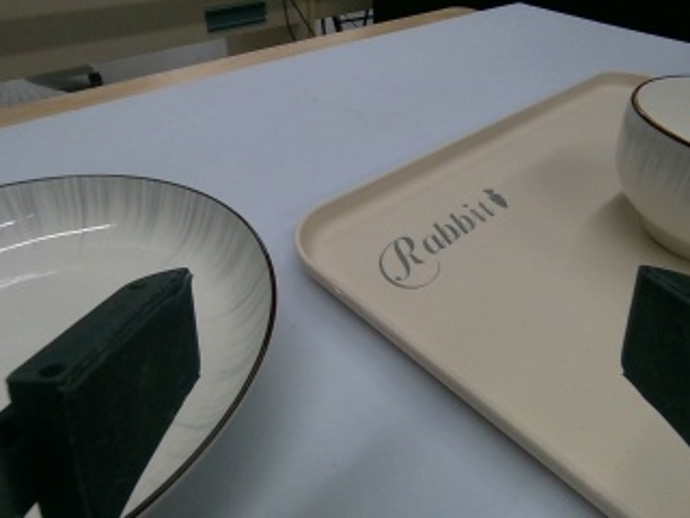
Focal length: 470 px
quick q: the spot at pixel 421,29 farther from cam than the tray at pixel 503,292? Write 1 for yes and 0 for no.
1

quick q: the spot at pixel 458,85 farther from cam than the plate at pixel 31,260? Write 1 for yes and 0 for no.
1

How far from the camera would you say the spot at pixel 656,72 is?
44.7 cm

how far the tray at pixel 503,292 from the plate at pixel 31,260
21.1 cm

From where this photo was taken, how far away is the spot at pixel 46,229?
21.6 cm

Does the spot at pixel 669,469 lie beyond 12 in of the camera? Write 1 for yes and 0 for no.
0

